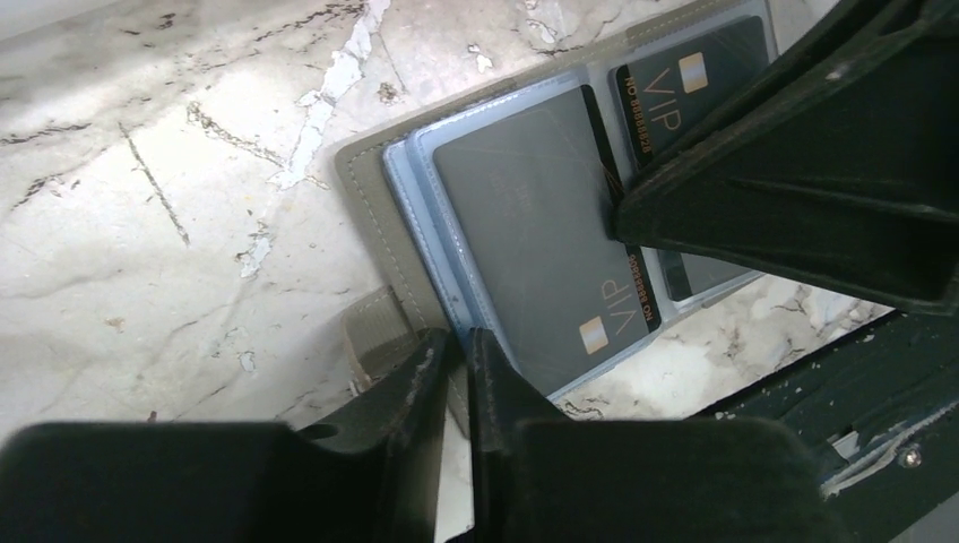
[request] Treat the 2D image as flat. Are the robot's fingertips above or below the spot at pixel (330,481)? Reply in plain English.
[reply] The robot's fingertips appear above the spot at pixel (330,481) in the 2D image.
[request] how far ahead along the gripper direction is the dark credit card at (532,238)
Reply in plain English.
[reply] Estimated 2.3 cm.
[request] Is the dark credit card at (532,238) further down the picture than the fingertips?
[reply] No.
